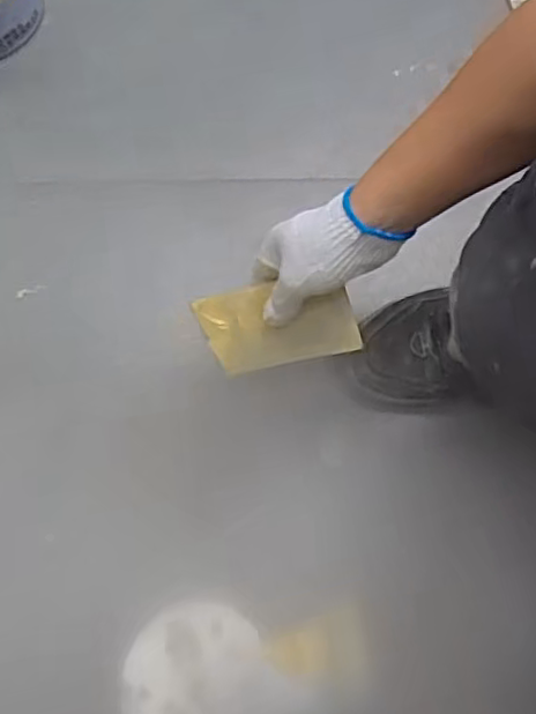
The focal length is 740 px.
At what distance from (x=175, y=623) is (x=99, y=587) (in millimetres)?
74

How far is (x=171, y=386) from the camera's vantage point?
0.772 m

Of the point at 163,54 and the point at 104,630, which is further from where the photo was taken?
the point at 163,54

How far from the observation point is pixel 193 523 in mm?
740

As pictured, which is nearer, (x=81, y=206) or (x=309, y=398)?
(x=309, y=398)

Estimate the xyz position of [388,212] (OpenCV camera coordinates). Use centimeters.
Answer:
(8.7, -10.5, 52.1)

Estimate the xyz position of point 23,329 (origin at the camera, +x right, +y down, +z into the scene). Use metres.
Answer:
(-0.245, -0.036, 0.798)

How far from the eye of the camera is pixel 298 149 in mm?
830

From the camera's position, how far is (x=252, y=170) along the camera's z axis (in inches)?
32.74

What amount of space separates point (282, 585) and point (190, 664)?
9.7 cm

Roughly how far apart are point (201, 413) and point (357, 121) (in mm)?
362

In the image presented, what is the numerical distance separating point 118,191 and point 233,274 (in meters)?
0.167

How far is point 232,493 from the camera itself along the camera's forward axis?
742mm

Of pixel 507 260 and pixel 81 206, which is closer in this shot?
pixel 507 260

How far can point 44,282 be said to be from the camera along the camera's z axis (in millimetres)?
807

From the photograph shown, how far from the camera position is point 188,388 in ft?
2.523

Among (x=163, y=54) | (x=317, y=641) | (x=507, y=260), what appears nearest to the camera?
(x=507, y=260)

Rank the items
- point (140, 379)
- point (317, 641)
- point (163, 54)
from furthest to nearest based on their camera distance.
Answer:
point (163, 54)
point (140, 379)
point (317, 641)

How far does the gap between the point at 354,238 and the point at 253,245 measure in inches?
11.08

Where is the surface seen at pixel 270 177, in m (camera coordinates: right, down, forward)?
(0.003, -0.206, 0.826)

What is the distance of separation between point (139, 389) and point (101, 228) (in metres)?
0.184

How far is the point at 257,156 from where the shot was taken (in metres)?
0.835

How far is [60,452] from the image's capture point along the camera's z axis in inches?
30.10
